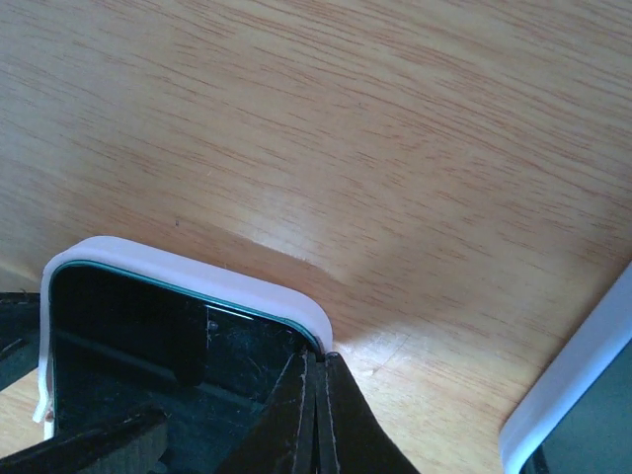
[request] If the hand keeps moving straight where it points, how far until the fingertips are level with the phone at (145,325) (centimeters)? Return JSON.
[reply] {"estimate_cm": 0.8}
[request] gripper to the phone at (145,325): go left or go right? Return JSON.
[reply] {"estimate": "left"}
